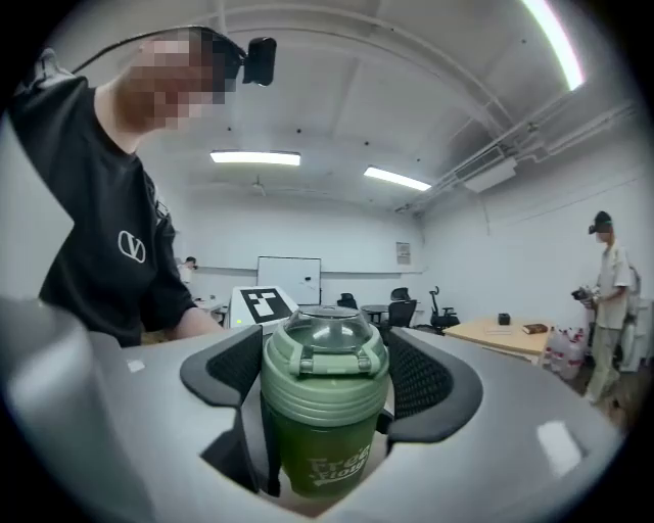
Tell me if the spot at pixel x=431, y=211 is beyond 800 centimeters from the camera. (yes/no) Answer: No
